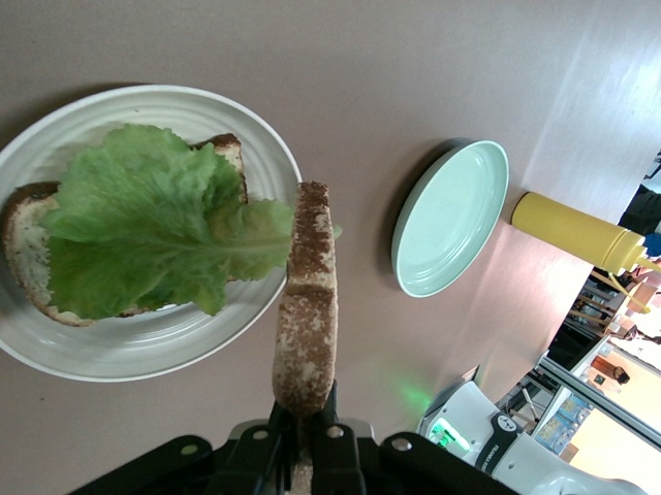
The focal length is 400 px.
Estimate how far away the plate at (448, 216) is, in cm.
43.9
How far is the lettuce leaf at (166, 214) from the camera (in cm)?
22.8
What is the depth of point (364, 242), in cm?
41.3
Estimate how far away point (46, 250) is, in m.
0.209
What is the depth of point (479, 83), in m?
0.413
